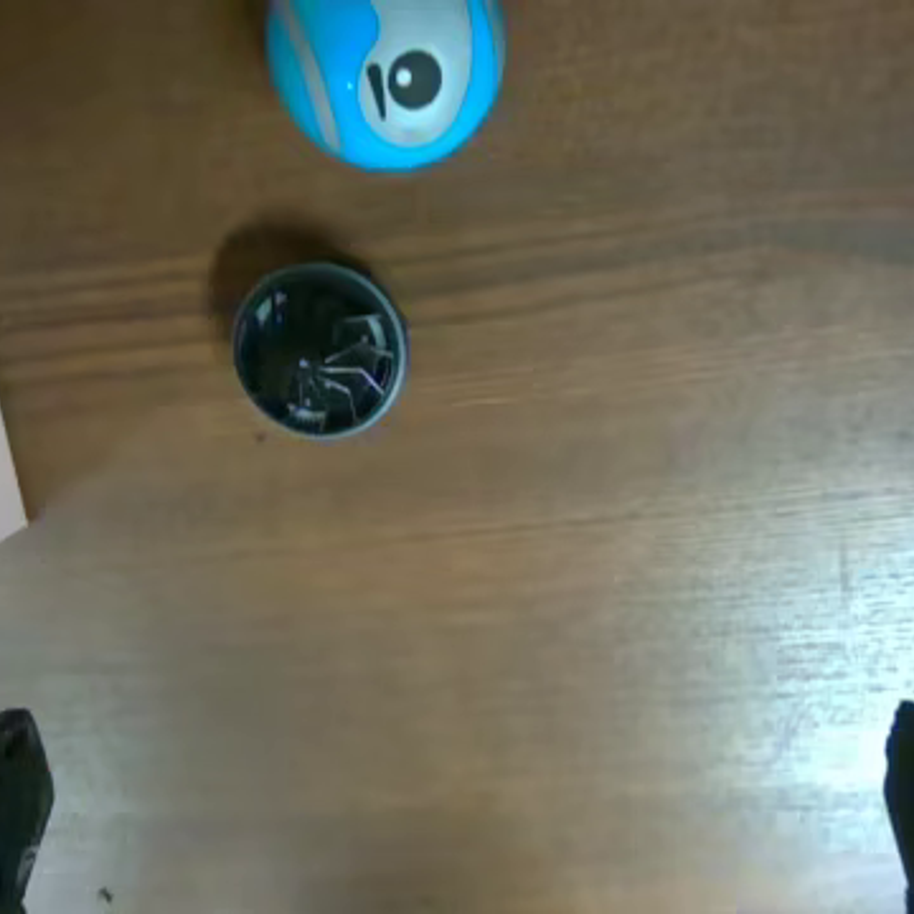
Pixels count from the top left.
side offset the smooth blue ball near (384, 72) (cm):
left 1.5
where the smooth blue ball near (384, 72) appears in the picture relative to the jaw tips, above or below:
above
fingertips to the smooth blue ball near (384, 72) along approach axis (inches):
5.4
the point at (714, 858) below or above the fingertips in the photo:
below
